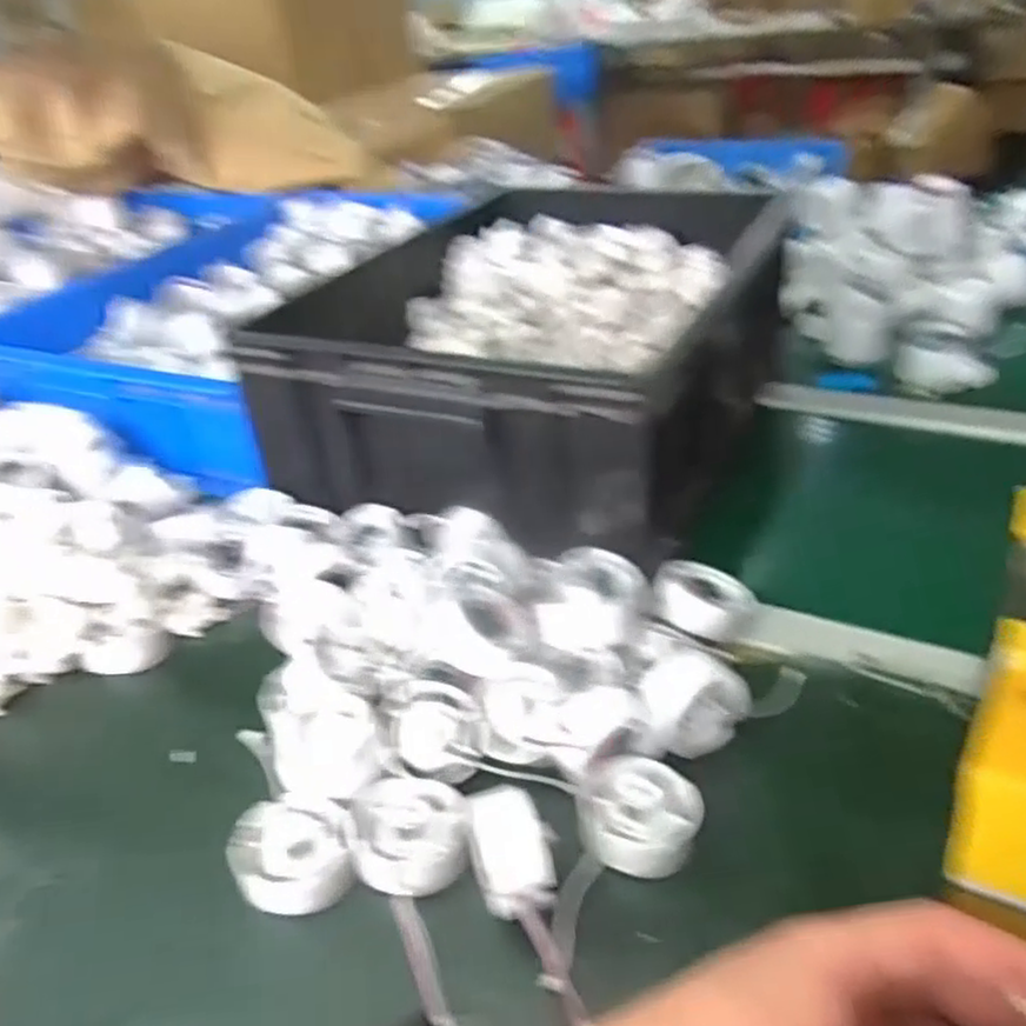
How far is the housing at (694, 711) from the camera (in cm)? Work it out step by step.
Edge pixels: (639, 697), (751, 697)
Physical size ≈ 6.3 cm
Size in the image = 751 - 639 = 112 px
Focal length ≈ 840 px
Distance = focal length · physical size / size in the image = 840 · 6.3 / 112 = 47.2 cm
